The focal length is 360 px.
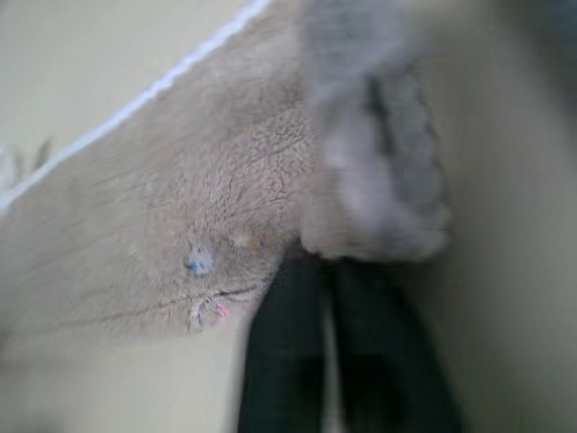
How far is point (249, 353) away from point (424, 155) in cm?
4.9

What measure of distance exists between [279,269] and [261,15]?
0.254ft

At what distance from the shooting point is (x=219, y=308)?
0.096m

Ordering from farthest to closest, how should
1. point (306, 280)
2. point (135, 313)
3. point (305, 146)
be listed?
1. point (135, 313)
2. point (305, 146)
3. point (306, 280)

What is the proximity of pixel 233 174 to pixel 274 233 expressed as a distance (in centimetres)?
2.2

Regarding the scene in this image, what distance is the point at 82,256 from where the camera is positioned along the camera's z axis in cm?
13.8

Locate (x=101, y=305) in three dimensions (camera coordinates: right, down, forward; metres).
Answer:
(-0.067, 0.033, 0.130)

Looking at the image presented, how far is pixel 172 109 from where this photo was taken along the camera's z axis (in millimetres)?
117

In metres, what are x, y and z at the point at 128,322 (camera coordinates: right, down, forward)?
(-0.053, 0.036, 0.120)

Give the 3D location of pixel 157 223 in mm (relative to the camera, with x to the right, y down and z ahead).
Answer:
(-41, 2, 115)

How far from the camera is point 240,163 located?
3.91 inches

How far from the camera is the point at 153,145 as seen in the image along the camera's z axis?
4.70 inches

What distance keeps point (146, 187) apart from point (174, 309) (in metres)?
0.042

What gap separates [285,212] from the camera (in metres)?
0.090

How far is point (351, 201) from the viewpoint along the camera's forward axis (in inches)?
2.62

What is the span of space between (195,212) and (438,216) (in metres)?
0.068

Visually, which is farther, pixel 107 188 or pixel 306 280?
pixel 107 188

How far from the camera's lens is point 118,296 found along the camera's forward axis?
0.403 ft

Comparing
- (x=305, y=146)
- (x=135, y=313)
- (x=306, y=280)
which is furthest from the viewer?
(x=135, y=313)

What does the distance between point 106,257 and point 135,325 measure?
2.8 centimetres

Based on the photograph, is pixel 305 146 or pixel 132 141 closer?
pixel 305 146

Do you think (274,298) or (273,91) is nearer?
(274,298)

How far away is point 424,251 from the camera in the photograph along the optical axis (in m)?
0.067
